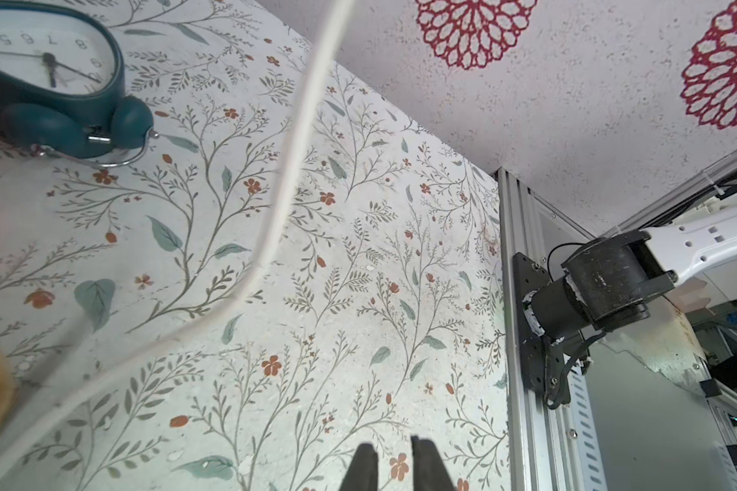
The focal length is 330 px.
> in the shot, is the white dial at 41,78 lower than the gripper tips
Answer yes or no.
No.
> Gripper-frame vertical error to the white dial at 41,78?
97 mm up.
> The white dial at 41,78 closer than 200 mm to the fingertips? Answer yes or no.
No.
